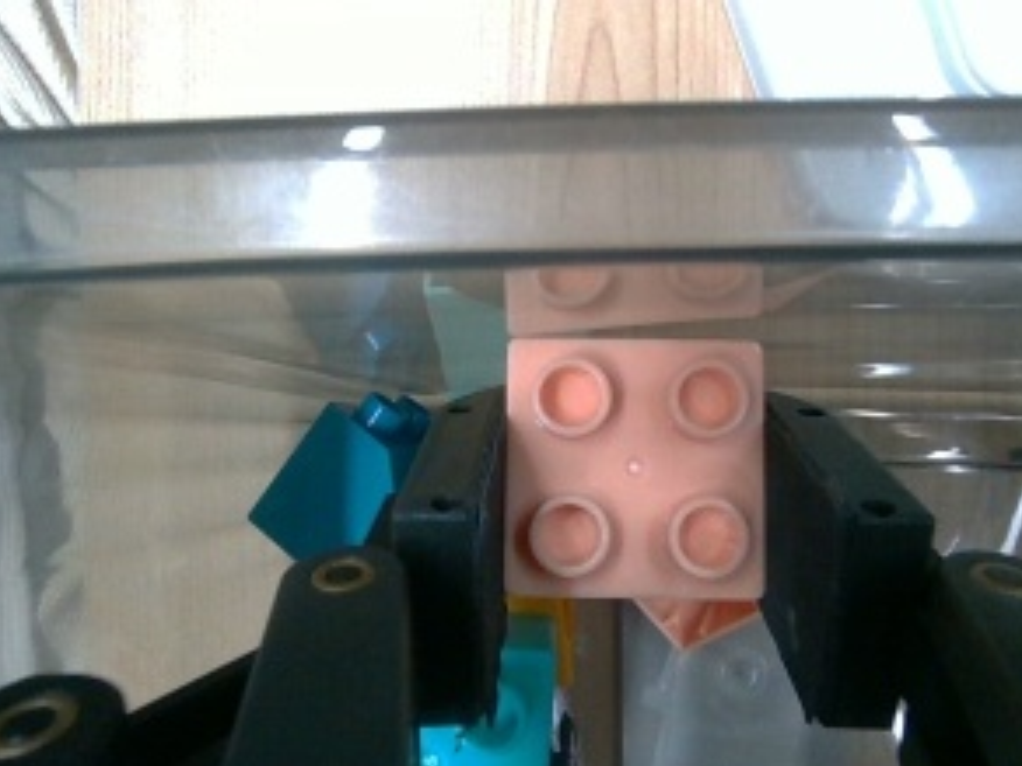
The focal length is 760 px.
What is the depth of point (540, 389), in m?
0.103
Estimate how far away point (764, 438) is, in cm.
10.1
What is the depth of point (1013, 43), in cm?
17.1
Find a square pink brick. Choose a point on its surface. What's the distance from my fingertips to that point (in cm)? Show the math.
Where the fingertips would meet: at (612, 463), depth ≈ 11.2 cm
Square pink brick: at (631, 410), depth ≈ 10.3 cm
Ahead = object depth - fingertip depth = 10.3 - 11.2 = -0.9 cm
Right of the fingertips ≈ 0.2 cm
Down from the fingertips ≈ -0.8 cm
Distance = √(ahead² + right² + down²) = √((-0.9)² + 0.2² + (-0.8)²) = 1.2 cm
